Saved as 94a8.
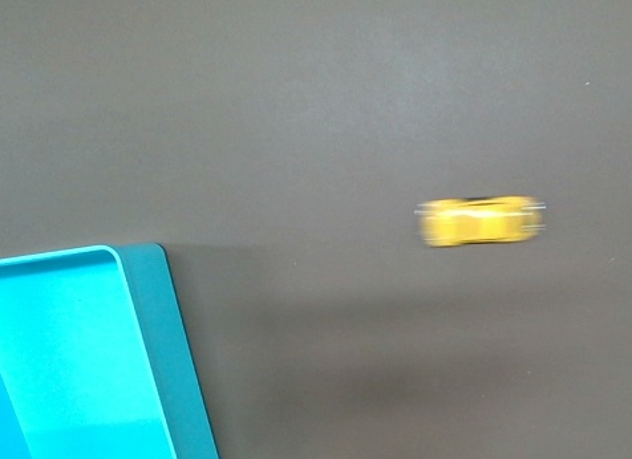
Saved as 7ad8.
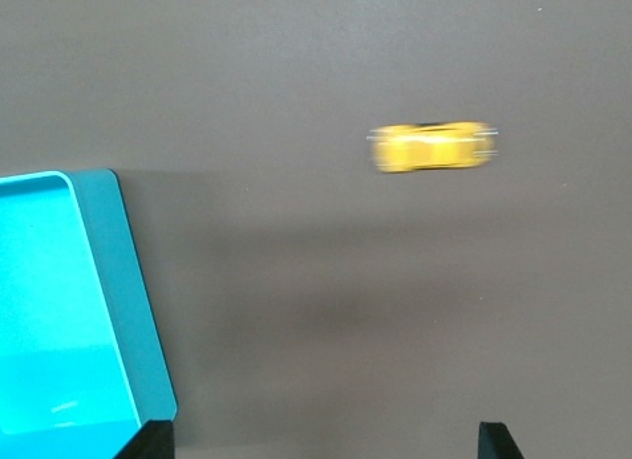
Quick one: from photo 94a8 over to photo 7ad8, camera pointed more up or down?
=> down
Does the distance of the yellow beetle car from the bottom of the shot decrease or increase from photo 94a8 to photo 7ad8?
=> increase
